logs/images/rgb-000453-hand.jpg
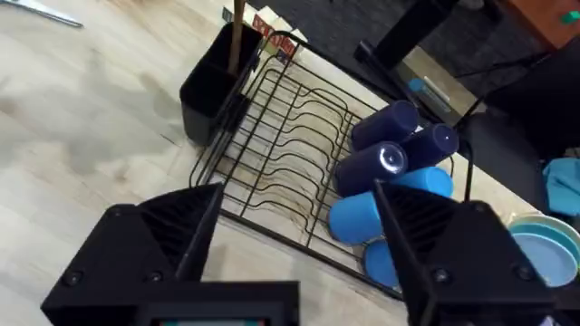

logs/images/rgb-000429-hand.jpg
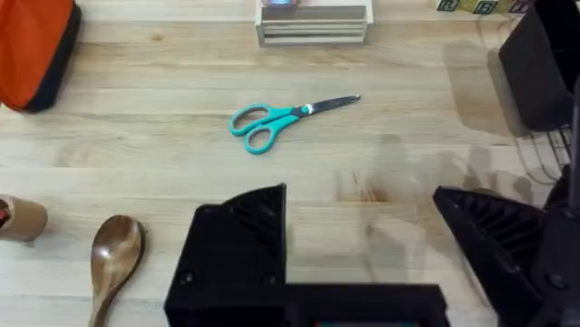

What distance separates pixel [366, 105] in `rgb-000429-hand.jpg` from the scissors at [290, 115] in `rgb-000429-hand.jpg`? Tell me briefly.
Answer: Between pixel [366, 105] in `rgb-000429-hand.jpg` and the scissors at [290, 115] in `rgb-000429-hand.jpg`, the distance is 4.8 inches.
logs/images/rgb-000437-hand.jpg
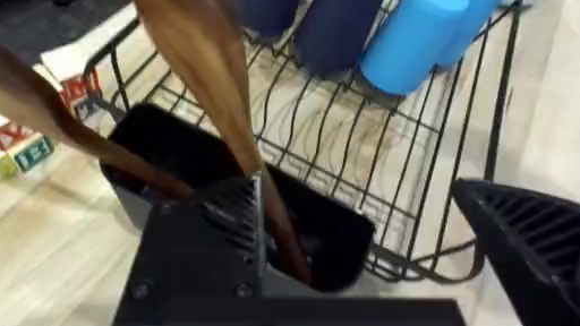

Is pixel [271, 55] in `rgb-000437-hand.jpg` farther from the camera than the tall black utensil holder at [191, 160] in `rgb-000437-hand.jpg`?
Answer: yes
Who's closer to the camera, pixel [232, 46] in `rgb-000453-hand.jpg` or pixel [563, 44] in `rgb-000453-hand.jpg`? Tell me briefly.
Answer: Out of pixel [232, 46] in `rgb-000453-hand.jpg` and pixel [563, 44] in `rgb-000453-hand.jpg`, closest to the camera is pixel [232, 46] in `rgb-000453-hand.jpg`.
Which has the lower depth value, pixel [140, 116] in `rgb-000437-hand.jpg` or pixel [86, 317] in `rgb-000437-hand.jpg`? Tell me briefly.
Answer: Looking at pixel [140, 116] in `rgb-000437-hand.jpg` and pixel [86, 317] in `rgb-000437-hand.jpg`, the camera sits closer to pixel [140, 116] in `rgb-000437-hand.jpg`.
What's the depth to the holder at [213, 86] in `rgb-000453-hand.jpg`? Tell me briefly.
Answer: Along the camera's viewing axis, the holder at [213, 86] in `rgb-000453-hand.jpg` is 18.5 inches out.
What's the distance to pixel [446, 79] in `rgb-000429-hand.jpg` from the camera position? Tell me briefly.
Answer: Pixel [446, 79] in `rgb-000429-hand.jpg` appears at a camera distance of 21.0 inches.
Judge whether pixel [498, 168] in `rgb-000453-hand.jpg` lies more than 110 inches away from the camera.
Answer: no
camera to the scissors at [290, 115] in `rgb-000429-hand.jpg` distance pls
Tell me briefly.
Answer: The camera sees the scissors at [290, 115] in `rgb-000429-hand.jpg` at a depth of 20.1 inches.
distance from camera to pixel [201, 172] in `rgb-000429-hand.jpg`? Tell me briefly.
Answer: In camera coordinates, pixel [201, 172] in `rgb-000429-hand.jpg` has a depth of 19.6 inches.
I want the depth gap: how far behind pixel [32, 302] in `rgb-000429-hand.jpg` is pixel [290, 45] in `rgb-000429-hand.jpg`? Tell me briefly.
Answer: The front-to-back separation from pixel [32, 302] in `rgb-000429-hand.jpg` back to pixel [290, 45] in `rgb-000429-hand.jpg` is 4.4 inches.
